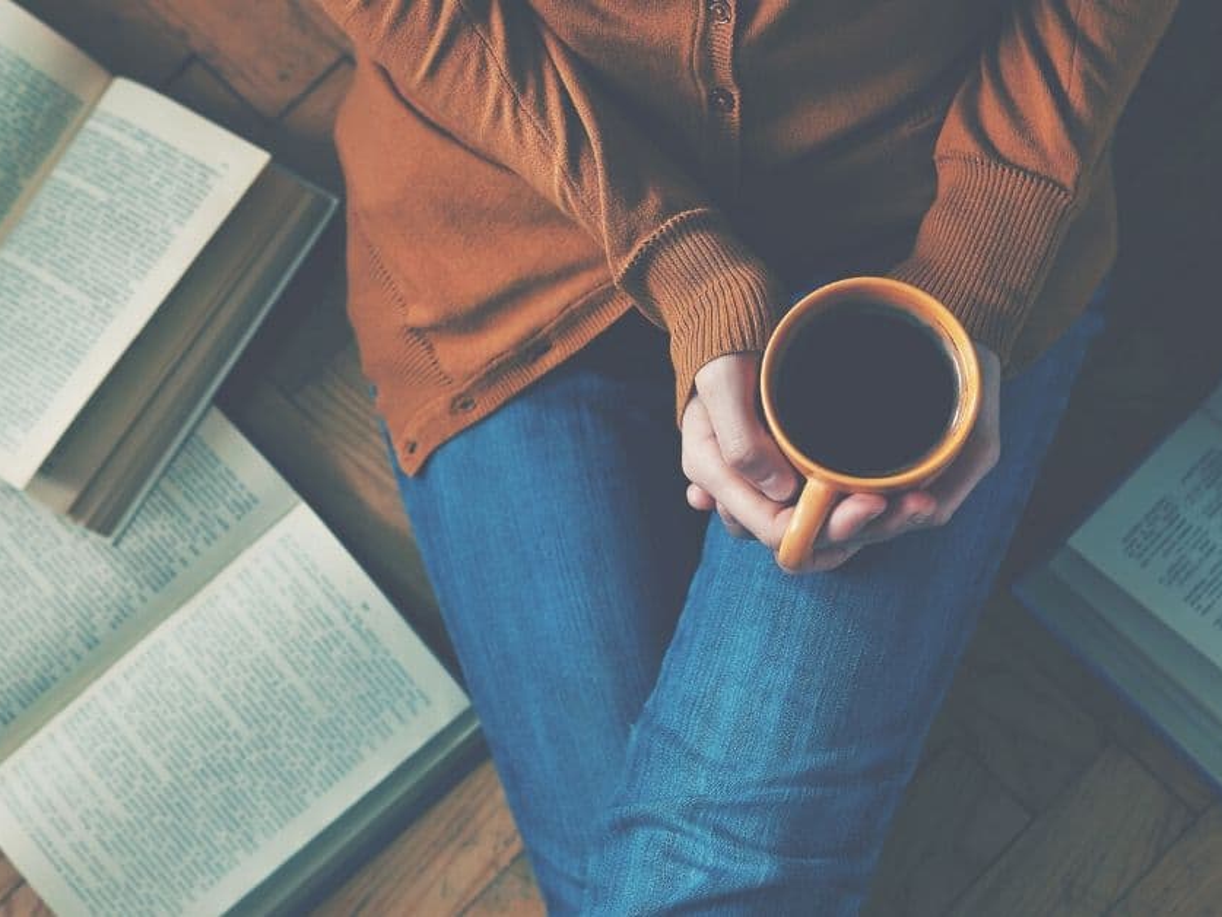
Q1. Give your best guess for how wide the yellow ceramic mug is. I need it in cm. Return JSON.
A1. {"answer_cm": 8.6}

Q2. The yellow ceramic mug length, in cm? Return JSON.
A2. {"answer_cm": 12.3}

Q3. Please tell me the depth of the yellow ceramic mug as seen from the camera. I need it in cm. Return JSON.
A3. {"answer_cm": 66.2}

